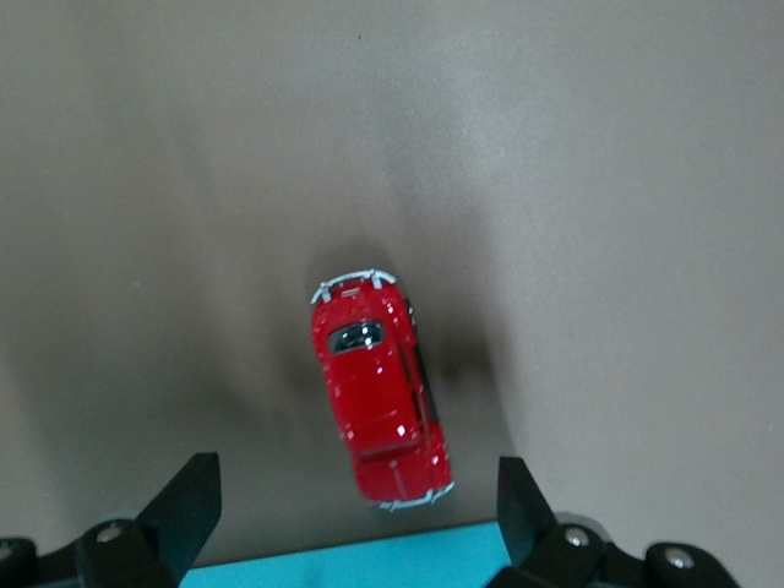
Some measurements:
The sideways correction needed to align the end effector with the toy @ [363, 330] is 2 mm to the left.
The forward distance from the fingertips along the gripper's pointing direction to the toy @ [363, 330] is 40 mm.
